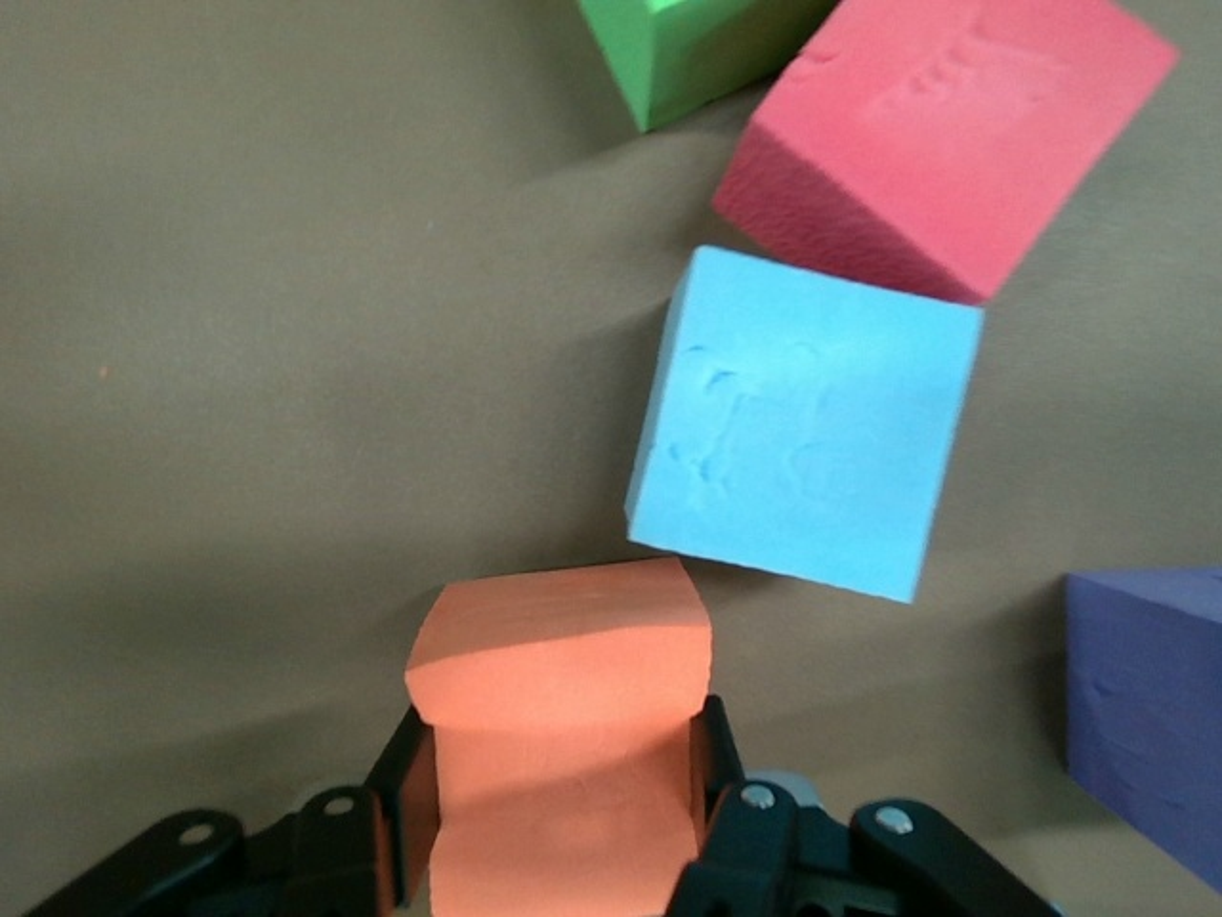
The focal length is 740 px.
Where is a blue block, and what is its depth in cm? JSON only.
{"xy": [808, 396], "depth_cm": 14.8}
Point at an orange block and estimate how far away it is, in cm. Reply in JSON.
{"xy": [558, 682], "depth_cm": 14.0}
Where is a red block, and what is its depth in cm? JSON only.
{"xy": [913, 151], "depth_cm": 14.5}
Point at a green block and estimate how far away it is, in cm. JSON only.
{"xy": [676, 56], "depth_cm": 16.3}
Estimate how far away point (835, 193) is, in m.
0.15
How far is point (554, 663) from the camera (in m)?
0.14
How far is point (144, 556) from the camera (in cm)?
20.8
